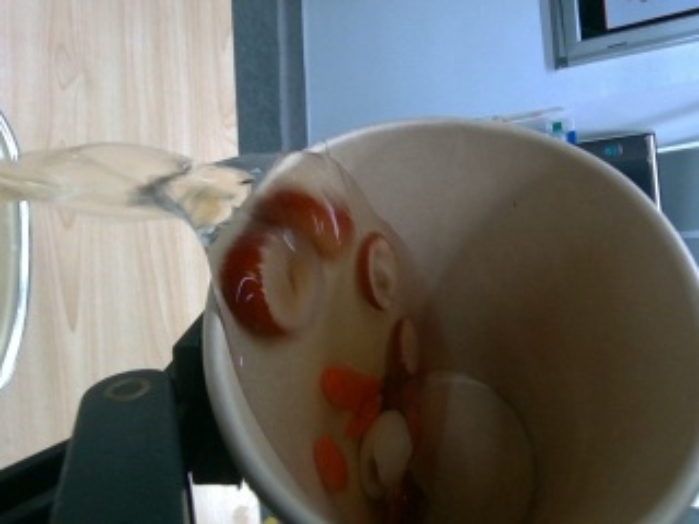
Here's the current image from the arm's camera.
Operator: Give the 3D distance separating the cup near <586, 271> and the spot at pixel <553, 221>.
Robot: 0.012 m
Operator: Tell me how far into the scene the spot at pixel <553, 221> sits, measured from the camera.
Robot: 0.095 m
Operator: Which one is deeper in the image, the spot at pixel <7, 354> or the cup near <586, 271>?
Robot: the spot at pixel <7, 354>
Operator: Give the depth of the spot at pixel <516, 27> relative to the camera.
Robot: 1.339 m
